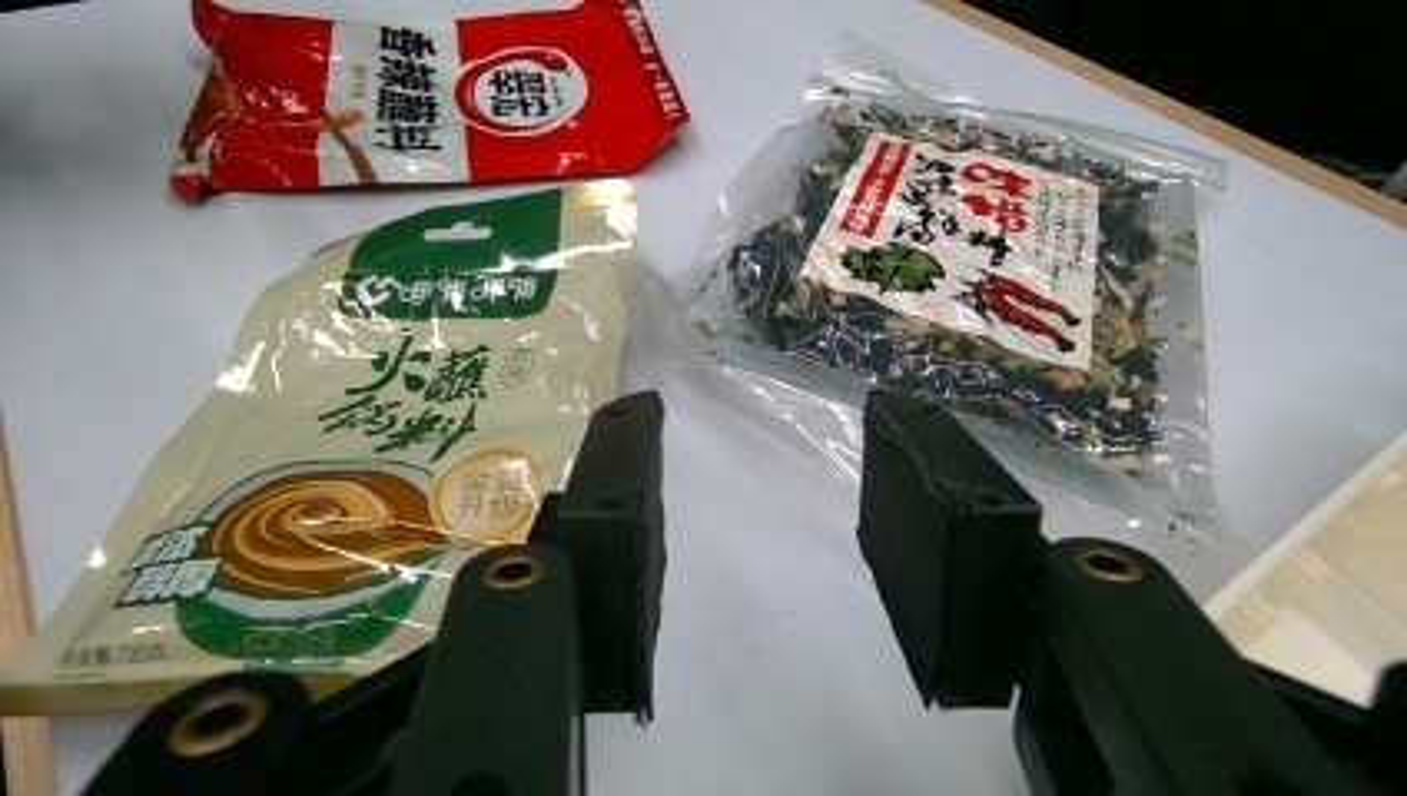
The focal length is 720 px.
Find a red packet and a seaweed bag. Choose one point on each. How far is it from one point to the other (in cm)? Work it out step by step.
Red packet: at (433, 91), depth ≈ 34.4 cm
Seaweed bag: at (977, 276), depth ≈ 25.7 cm
Offset in the image plane ≈ 24.9 cm
Depth offset = 34.4 − 25.7 = 8.7 cm
Straight-line distance = √(offset in the image plane² + depth offset²) = √(24.9² + 8.7²) = 26.4 cm
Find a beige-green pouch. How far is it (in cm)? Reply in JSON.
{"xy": [363, 432], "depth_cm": 20.4}
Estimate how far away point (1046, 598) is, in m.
0.068
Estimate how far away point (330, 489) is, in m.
0.178
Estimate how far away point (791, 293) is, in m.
0.243
